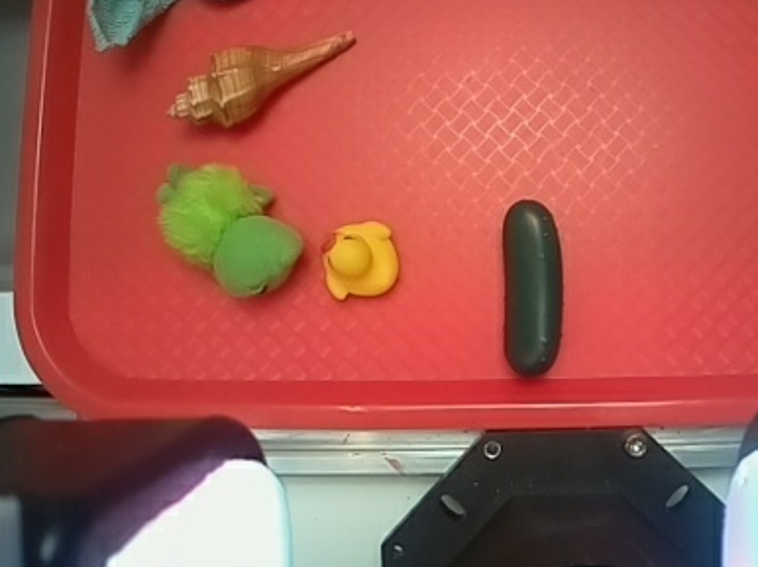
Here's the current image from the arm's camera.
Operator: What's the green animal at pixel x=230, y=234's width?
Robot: ~4.1 centimeters
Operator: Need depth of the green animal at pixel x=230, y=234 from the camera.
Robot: ~26.5 centimeters
